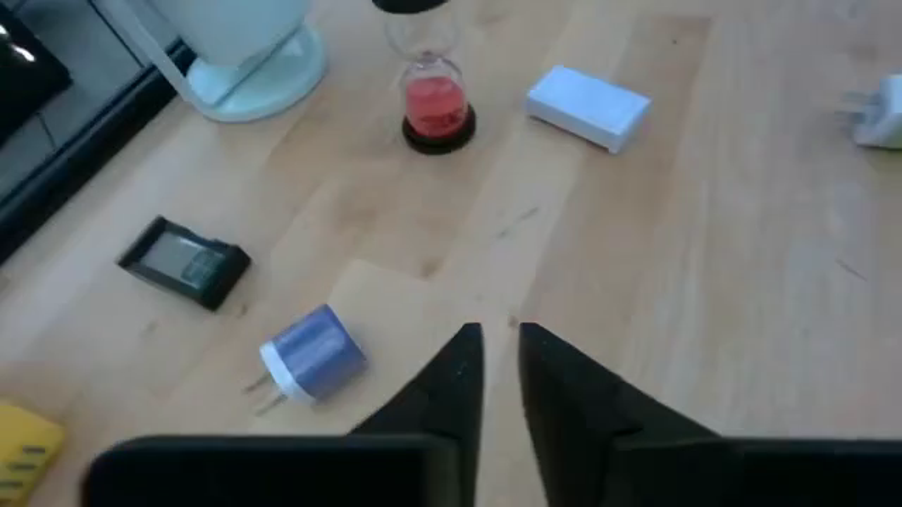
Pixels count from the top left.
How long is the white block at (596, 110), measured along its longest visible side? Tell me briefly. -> The real-world length of the white block at (596, 110) comes to approximately 2.5 in.
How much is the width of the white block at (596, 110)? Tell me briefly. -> The white block at (596, 110) is roughly 1.4 in across.
